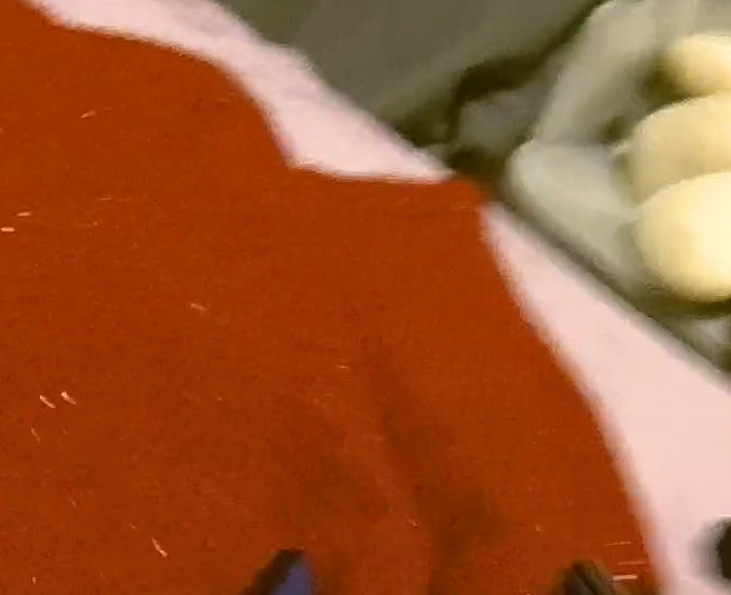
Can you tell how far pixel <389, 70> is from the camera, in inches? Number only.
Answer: 46
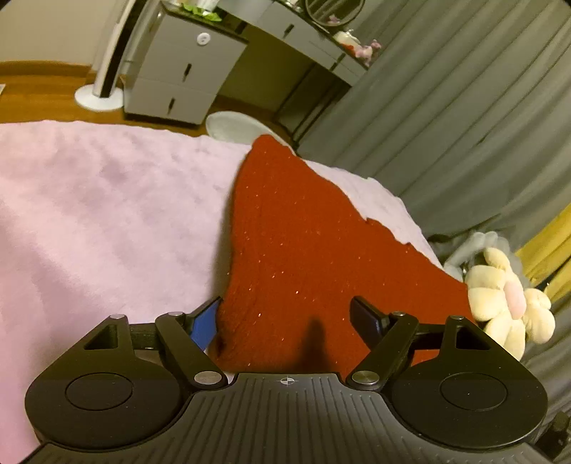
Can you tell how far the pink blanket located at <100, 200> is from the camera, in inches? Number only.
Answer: 7
